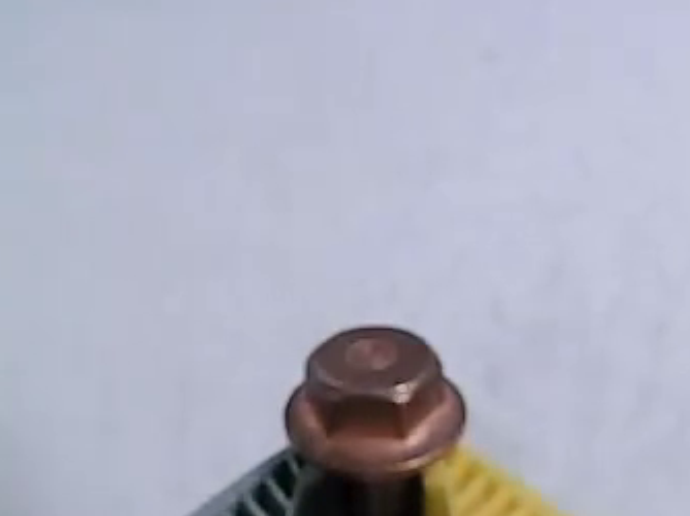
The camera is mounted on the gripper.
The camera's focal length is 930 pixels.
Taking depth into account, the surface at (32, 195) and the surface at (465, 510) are 253mm apart.
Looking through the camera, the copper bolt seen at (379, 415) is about 104mm away.
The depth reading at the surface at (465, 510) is 106mm.
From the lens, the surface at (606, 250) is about 307mm away.
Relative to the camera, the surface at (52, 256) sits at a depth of 314mm.
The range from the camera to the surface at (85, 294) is 307mm.
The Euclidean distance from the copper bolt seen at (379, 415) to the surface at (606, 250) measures 220mm.
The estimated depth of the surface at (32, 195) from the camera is 325mm.
